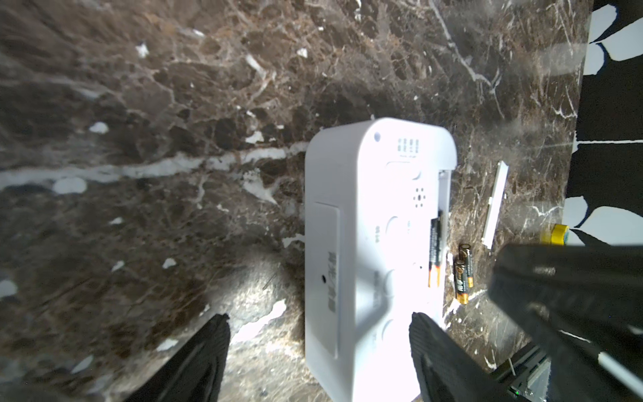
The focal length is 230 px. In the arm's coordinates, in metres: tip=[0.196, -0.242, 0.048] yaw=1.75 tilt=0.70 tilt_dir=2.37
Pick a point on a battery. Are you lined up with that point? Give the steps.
Battery: pixel (465, 249)
Spot straight below the gripper: (279, 288)
Error right in the image ~ 0.199 m
Error up in the image ~ -0.013 m (measured in the arm's xy plane; from this camera angle, the point appears above the landing spot)
Image right, in the arm's axes = (cos(yaw), sin(yaw)) = (cos(1.75), sin(1.75)) = (-0.178, 0.984)
Image up, in the arm's axes = (-sin(yaw), cos(yaw)) = (-0.984, -0.178)
Move = error right * image right + error up * image up = 0.199 * (-0.178, 0.984) + (-0.013) * (-0.984, -0.178) = (-0.023, 0.198) m
New position = tip + move = (0.196, -0.242) + (-0.023, 0.198) = (0.173, -0.044) m
Length of the move = sqrt((-0.023)**2 + 0.198**2) = 0.199 m
Lined up (within 0.02 m)? 0.199 >= 0.02, so no
